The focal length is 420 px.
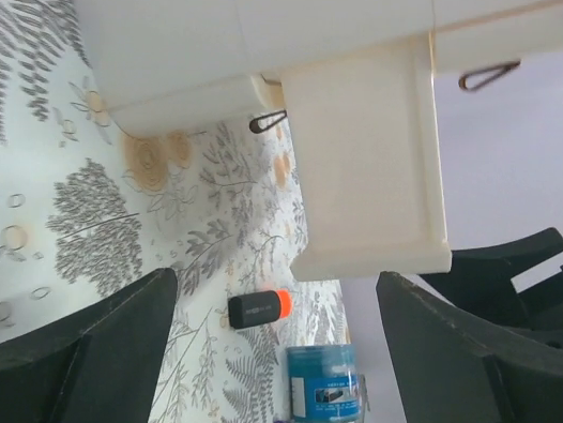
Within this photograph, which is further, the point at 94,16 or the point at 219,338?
the point at 219,338

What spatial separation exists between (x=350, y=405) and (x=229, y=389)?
153 millimetres

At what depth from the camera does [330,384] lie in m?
0.385

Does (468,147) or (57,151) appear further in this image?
(468,147)

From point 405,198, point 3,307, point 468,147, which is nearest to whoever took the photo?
point 3,307

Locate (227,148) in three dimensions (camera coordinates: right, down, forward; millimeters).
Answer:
(-44, -52, 347)

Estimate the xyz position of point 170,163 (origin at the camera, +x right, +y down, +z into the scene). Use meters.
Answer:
(-0.068, -0.029, 0.259)

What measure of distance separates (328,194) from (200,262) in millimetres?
112

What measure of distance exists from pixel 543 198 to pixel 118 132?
0.711 m

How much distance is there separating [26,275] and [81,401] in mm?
89

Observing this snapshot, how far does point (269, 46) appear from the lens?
170 millimetres

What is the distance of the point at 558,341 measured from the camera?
0.255 m

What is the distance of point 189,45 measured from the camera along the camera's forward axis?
17.5 cm

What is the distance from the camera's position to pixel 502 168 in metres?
0.701

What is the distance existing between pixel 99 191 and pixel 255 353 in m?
0.203

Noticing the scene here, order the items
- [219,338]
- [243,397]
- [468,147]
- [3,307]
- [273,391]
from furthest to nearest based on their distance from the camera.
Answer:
[468,147] > [273,391] > [243,397] > [219,338] > [3,307]

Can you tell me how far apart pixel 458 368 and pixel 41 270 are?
0.146 metres

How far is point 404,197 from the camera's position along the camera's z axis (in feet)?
0.642

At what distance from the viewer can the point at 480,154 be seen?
0.703 m

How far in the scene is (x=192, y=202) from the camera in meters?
0.278

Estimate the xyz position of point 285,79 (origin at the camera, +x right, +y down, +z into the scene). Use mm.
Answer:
(2, -58, 189)

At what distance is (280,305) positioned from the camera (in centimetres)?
36.9
